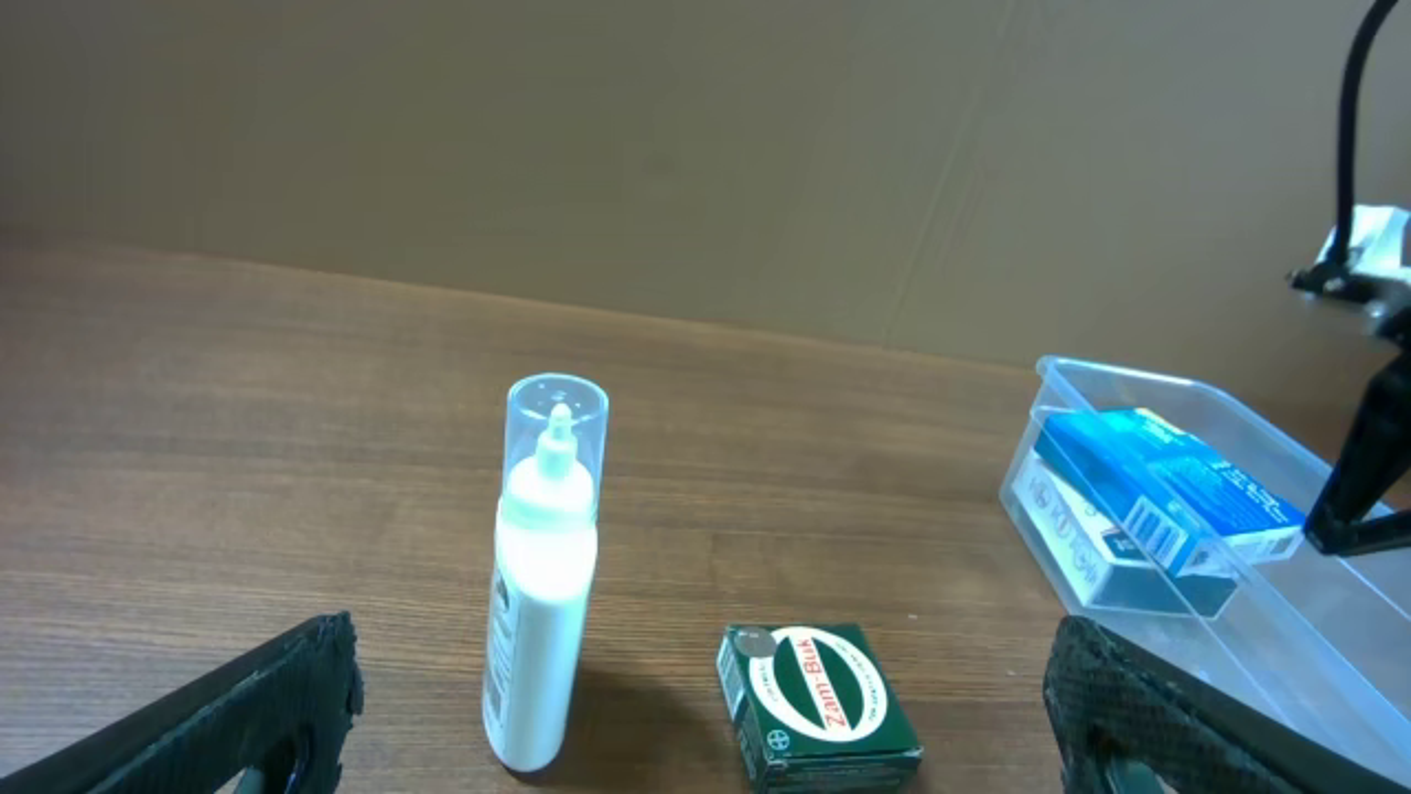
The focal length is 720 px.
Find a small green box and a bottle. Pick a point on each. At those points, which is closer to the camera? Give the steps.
Small green box: at (825, 735), depth ~ 26.1 cm
Bottle: at (556, 422), depth ~ 19.3 cm
Depths: 19.3 < 26.1
Closer: bottle
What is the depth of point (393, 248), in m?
0.570
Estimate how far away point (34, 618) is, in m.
0.267
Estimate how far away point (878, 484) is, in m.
0.464
